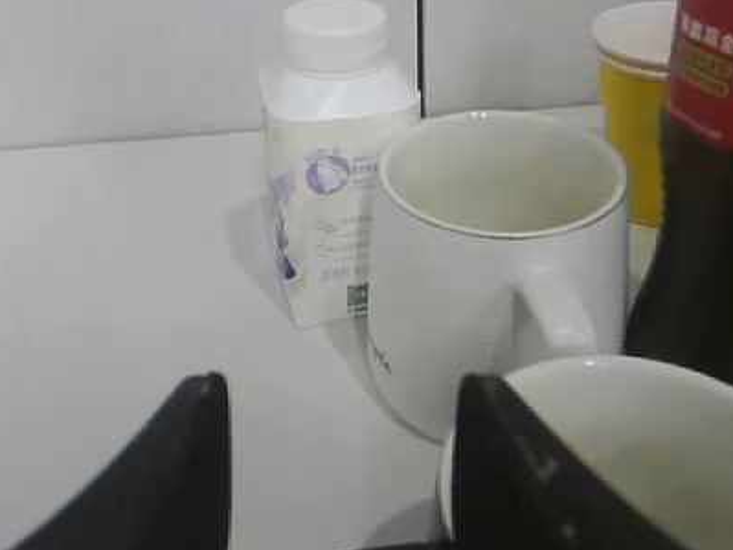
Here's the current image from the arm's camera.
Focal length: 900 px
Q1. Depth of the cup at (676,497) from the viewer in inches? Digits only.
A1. 8.8

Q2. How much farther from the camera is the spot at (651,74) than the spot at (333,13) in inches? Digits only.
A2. 2.1

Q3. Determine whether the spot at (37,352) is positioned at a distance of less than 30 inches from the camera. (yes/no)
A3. Yes

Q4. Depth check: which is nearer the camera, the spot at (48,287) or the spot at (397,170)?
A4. spot at (397,170)

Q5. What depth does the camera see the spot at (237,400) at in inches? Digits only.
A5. 13.0

